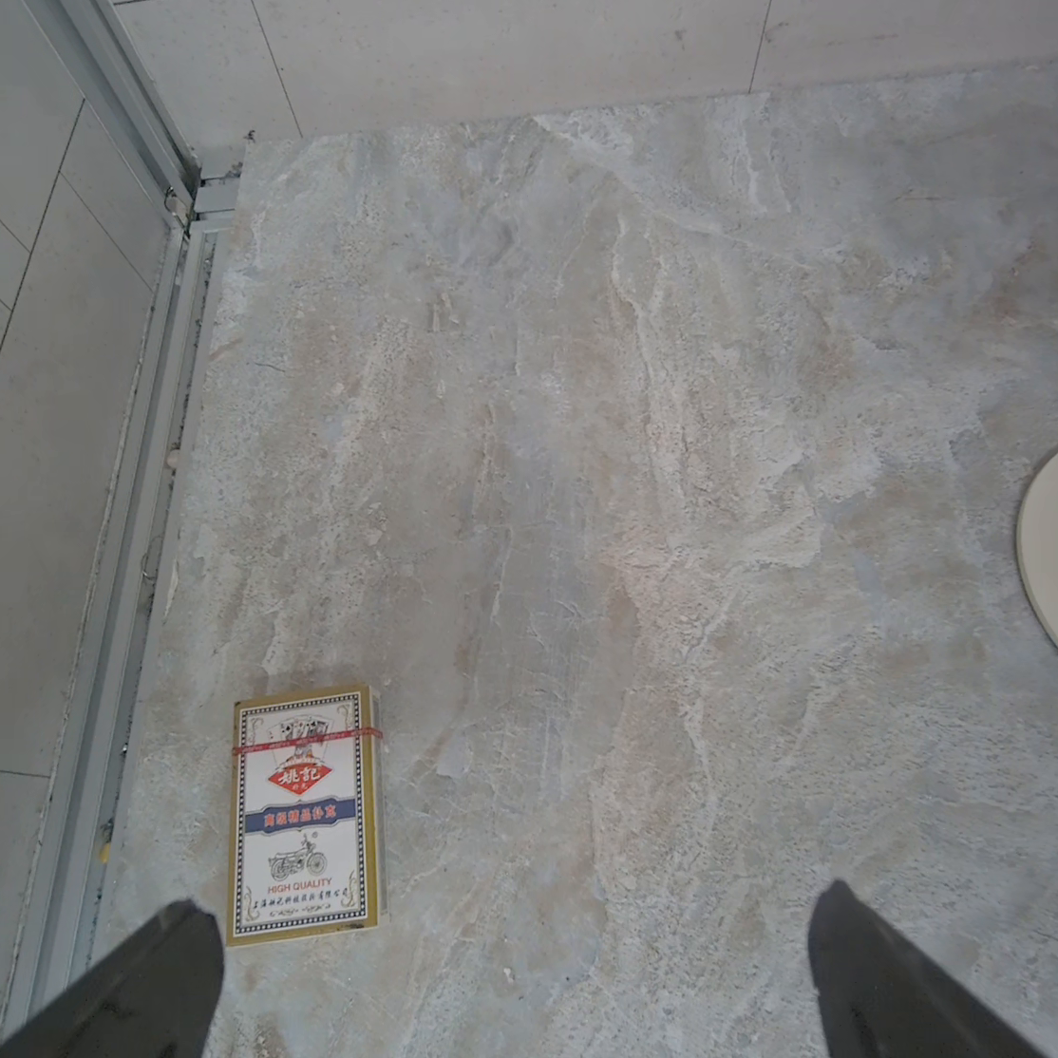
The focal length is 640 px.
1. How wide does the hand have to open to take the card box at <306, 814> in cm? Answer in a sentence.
Measured across, the card box at <306, 814> comes to 5.9 cm.
